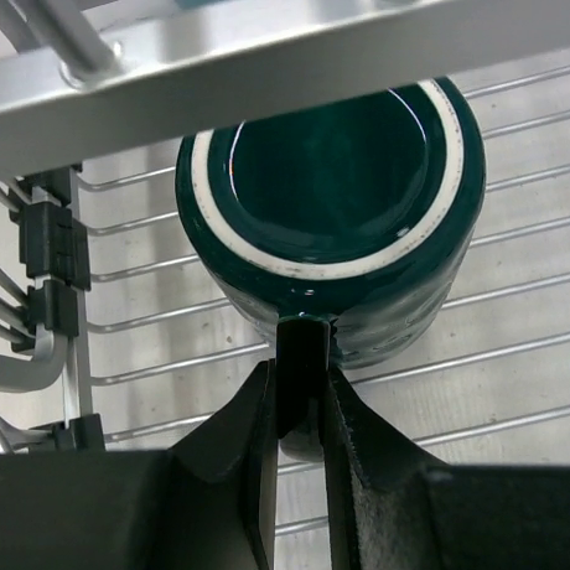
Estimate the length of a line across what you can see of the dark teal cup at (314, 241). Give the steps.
Real span ≈ 7.4 cm
Endpoints: (205, 267), (482, 203)
Span in the image = √((482 - 205)² + (267 - 203)²) = 284 px
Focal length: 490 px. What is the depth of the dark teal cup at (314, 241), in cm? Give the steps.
Depth = focal length · real span / span in the image = 490 · 7.4 / 284 = 12.8 cm
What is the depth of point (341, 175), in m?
0.130
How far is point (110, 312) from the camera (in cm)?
26.7
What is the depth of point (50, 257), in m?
0.182
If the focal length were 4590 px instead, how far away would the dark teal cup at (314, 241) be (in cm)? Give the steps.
Depth = focal length · real span / span in the image = 4590 · 7.4 / 284 = 119.6 cm
